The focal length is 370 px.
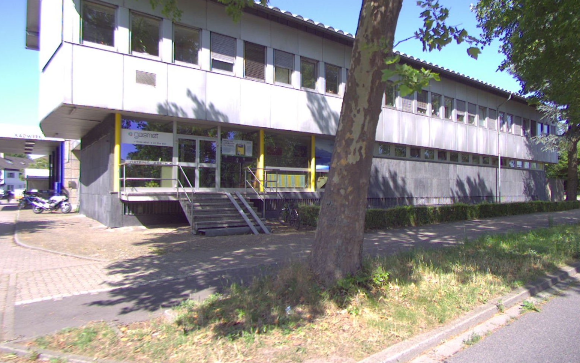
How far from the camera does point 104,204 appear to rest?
45.3ft

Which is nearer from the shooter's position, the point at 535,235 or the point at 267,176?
the point at 535,235

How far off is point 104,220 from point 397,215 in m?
10.9

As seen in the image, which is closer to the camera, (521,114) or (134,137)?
(134,137)

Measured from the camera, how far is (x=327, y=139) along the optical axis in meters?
19.3

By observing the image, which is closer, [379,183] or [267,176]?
[267,176]

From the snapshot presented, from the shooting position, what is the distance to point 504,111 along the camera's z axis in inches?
1153

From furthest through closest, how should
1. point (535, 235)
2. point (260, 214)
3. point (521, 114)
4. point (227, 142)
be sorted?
point (521, 114)
point (227, 142)
point (260, 214)
point (535, 235)

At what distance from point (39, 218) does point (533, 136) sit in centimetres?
3637

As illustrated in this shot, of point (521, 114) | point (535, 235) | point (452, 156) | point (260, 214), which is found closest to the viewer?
point (535, 235)

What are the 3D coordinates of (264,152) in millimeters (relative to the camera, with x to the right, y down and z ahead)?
(-1365, -1530, 20181)

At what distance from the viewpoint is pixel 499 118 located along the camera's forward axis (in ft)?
93.7

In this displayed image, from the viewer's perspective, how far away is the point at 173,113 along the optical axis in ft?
45.1

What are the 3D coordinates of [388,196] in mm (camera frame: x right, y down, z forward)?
(5718, 832, 21532)

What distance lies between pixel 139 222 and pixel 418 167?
55.2 ft

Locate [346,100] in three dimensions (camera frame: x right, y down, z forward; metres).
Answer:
(0.68, -0.94, 4.48)

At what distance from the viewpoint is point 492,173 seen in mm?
28705

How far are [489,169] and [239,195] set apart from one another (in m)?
22.6

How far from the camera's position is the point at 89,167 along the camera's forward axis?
17.0 m

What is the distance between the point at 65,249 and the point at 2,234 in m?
4.97

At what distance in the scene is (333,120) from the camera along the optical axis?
18407 millimetres

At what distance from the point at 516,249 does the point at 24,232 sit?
1417cm

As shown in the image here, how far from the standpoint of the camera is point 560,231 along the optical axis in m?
10.6
